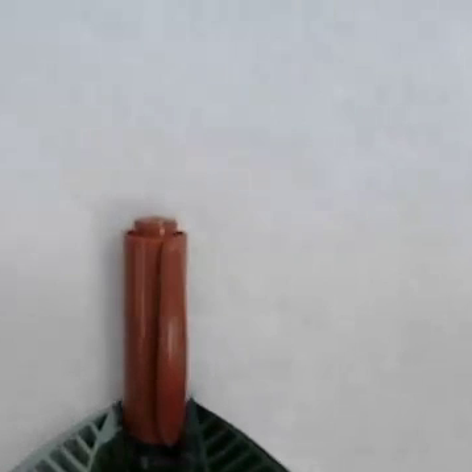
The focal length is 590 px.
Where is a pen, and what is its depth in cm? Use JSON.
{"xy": [154, 243], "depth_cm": 11.7}
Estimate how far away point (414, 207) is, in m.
0.120
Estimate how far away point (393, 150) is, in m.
0.117
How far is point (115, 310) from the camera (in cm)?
13.0
